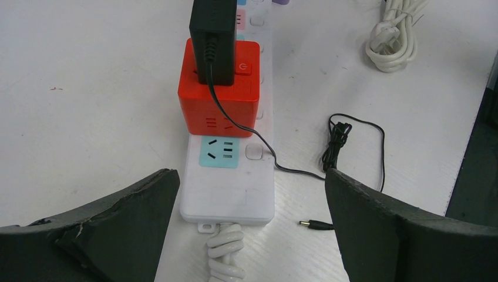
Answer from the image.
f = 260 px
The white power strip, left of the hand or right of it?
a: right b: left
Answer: b
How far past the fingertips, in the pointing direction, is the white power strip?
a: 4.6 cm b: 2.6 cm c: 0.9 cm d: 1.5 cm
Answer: b
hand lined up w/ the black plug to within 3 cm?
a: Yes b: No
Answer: b
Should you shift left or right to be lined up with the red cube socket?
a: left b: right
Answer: a
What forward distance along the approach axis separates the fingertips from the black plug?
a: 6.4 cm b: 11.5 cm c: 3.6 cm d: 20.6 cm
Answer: a
